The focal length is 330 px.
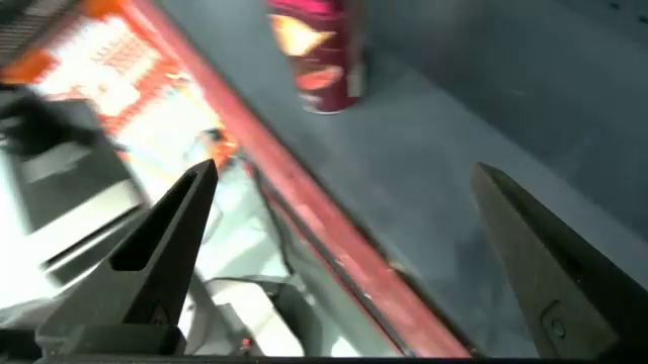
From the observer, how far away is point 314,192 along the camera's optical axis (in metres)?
0.30

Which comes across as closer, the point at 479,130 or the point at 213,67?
the point at 479,130

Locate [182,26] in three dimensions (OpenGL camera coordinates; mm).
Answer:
(-173, 193, -408)

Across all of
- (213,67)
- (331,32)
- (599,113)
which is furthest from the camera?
(213,67)

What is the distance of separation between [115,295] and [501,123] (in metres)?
0.32

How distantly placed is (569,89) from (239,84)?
1.057 feet

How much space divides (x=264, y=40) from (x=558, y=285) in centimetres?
37.4

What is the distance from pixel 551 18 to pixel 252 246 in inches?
41.51

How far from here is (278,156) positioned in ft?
1.05

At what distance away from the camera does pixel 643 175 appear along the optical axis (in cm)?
25.9

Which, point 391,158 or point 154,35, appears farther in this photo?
point 154,35

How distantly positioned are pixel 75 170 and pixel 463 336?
54.6 cm

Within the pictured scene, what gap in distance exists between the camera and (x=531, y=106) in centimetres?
29.8

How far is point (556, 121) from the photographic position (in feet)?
0.95

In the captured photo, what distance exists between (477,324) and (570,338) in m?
0.18

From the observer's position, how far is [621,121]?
0.919 ft

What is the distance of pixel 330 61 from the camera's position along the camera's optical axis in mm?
261

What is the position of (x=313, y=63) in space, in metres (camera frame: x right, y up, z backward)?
(-0.007, 0.096, -0.266)

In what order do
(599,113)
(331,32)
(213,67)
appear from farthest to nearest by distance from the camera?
(213,67) > (599,113) > (331,32)

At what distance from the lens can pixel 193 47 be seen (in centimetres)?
39.2

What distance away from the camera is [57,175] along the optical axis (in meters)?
0.48

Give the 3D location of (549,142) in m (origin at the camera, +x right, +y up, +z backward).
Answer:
(0.196, 0.034, -0.282)

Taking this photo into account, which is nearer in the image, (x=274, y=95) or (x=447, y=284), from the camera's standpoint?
(x=447, y=284)
